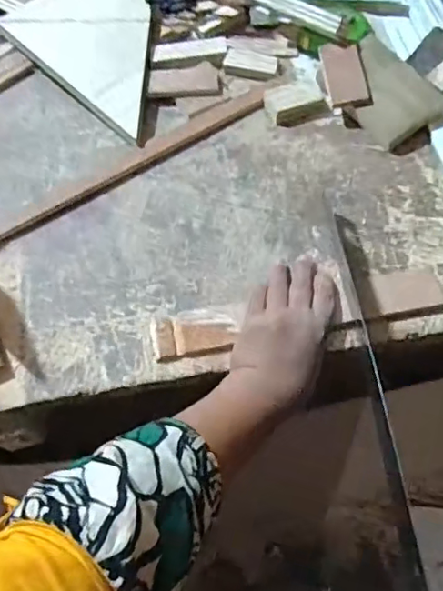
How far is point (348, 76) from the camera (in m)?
0.63
